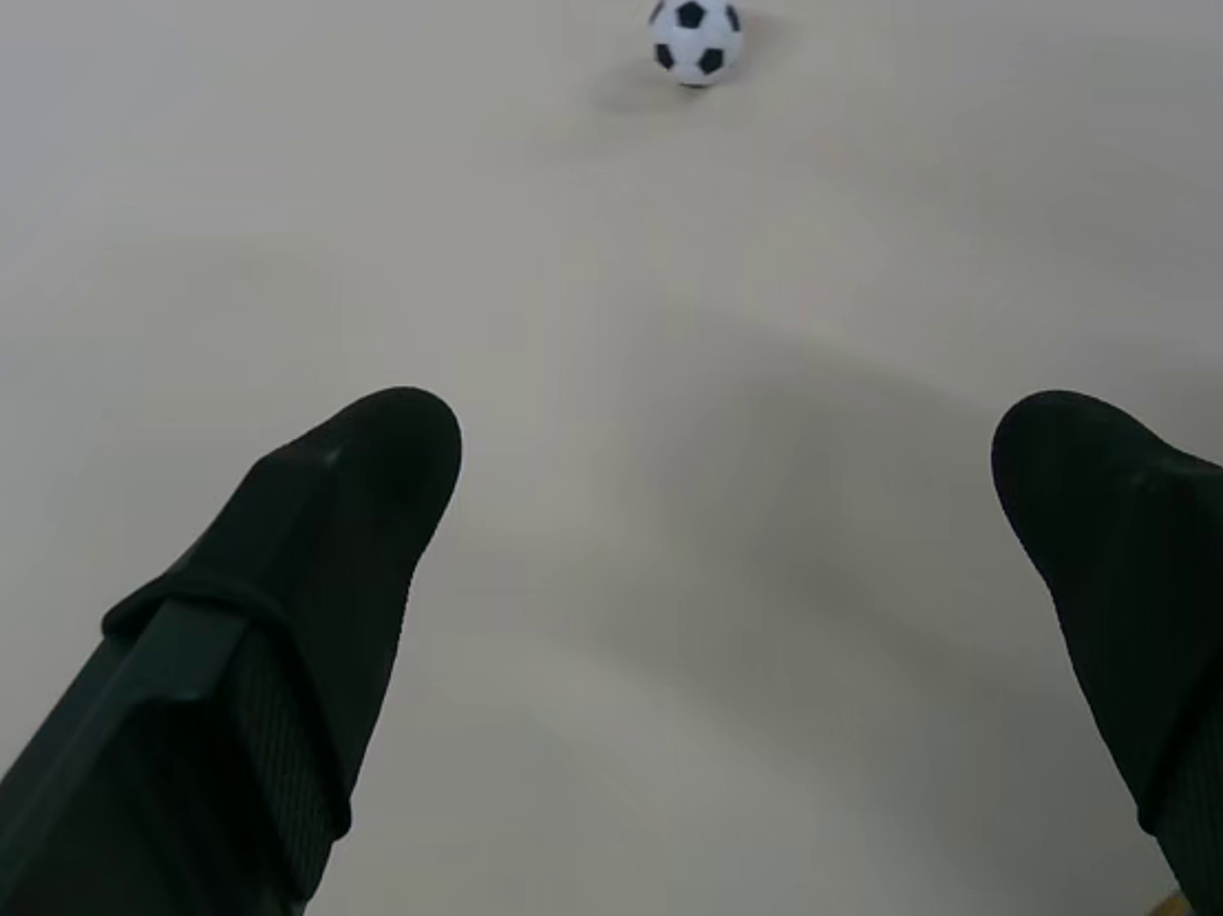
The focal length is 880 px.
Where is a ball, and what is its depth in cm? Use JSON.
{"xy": [694, 36], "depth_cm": 20.8}
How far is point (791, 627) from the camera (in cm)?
12.5
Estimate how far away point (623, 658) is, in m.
0.123
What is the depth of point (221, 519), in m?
0.068
